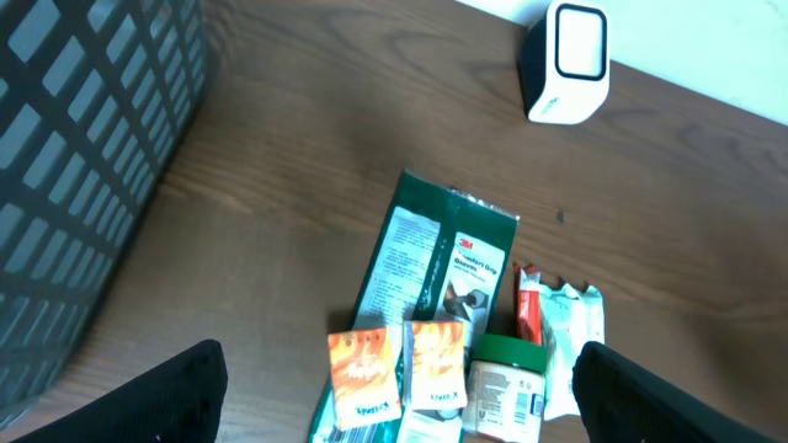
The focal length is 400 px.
With col = int(2 * x / width), which index would the barcode near [521, 410] get, column 1 or column 0?
[A] column 0 [B] column 1
=> B
Does the left half of the photo contain more or less of the barcode near [521, 410] than the right half?
[A] less [B] more
=> A
